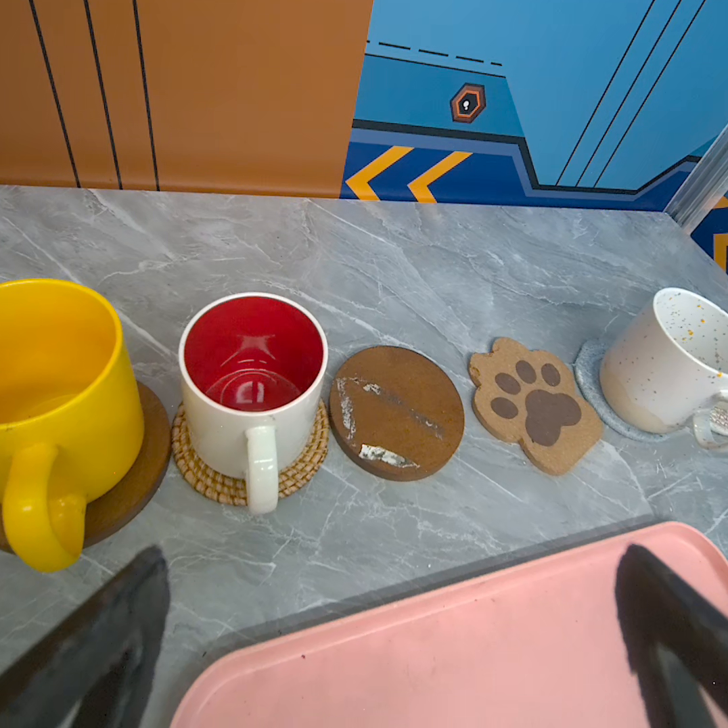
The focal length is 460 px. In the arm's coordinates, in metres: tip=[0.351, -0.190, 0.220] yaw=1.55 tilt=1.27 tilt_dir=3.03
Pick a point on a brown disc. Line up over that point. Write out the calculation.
Brown disc: pixel (394, 399)
Where the gripper would land: (282, 715)
Gap right in the image ≈ 0.057 m
Gap up in the image ≈ 0.180 m
Image right, in the arm's axes = (cos(yaw), sin(yaw)) = (cos(1.55), sin(1.55)) = (0.021, 1.000)
Image up, in the arm's axes = (-sin(yaw), cos(yaw)) = (-1.000, 0.021)
Move = gap right * image right + gap up * image up = 0.057 * (0.021, 1.000) + 0.180 * (-1.000, 0.021) = (-0.179, 0.061) m
Target = tip + move = (0.351, -0.190) + (-0.179, 0.061) = (0.172, -0.129) m
Distance to move = sqrt((-0.179)^2 + 0.061^2) = 0.189 m
Lined up before moving (within 0.02 m)? 0.189 >= 0.02, so no
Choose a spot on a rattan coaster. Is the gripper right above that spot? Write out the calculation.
Rattan coaster: pixel (222, 489)
Where the gripper would land: (282, 715)
Gap right in the image ≈ -0.055 m
Gap up in the image ≈ 0.104 m
Image right, in the arm's axes = (cos(yaw), sin(yaw)) = (cos(1.55), sin(1.55)) = (0.021, 1.000)
Image up, in the arm's axes = (-sin(yaw), cos(yaw)) = (-1.000, 0.021)
Move = gap right * image right + gap up * image up = -0.055 * (0.021, 1.000) + 0.104 * (-1.000, 0.021) = (-0.105, -0.053) m
Target = tip + move = (0.351, -0.190) + (-0.105, -0.053) = (0.246, -0.243) m
Distance to move = sqrt((-0.105)^2 + (-0.053)^2) = 0.118 m
Lined up (within 0.02 m)? 0.118 >= 0.02, so no
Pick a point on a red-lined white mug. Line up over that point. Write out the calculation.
Red-lined white mug: pixel (254, 346)
Where the gripper would land: (282, 715)
Gap right in the image ≈ -0.053 m
Gap up in the image ≈ 0.177 m
Image right, in the arm's axes = (cos(yaw), sin(yaw)) = (cos(1.55), sin(1.55)) = (0.021, 1.000)
Image up, in the arm's axes = (-sin(yaw), cos(yaw)) = (-1.000, 0.021)
Move = gap right * image right + gap up * image up = -0.053 * (0.021, 1.000) + 0.177 * (-1.000, 0.021) = (-0.178, -0.049) m
Target = tip + move = (0.351, -0.190) + (-0.178, -0.049) = (0.173, -0.239) m
Distance to move = sqrt((-0.178)^2 + (-0.049)^2) = 0.185 m
Lined up before moving (within 0.02 m)? 0.185 >= 0.02, so no
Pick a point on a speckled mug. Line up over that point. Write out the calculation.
Speckled mug: pixel (678, 362)
Where the gripper would land: (282, 715)
Gap right in the image ≈ 0.261 m
Gap up in the image ≈ 0.189 m
Image right, in the arm's axes = (cos(yaw), sin(yaw)) = (cos(1.55), sin(1.55)) = (0.021, 1.000)
Image up, in the arm's axes = (-sin(yaw), cos(yaw)) = (-1.000, 0.021)
Move = gap right * image right + gap up * image up = 0.261 * (0.021, 1.000) + 0.189 * (-1.000, 0.021) = (-0.184, 0.265) m
Target = tip + move = (0.351, -0.190) + (-0.184, 0.265) = (0.167, 0.075) m
Distance to move = sqrt((-0.184)^2 + 0.265^2) = 0.323 m
Lined up before moving (within 0.02 m)? 0.323 >= 0.02, so no
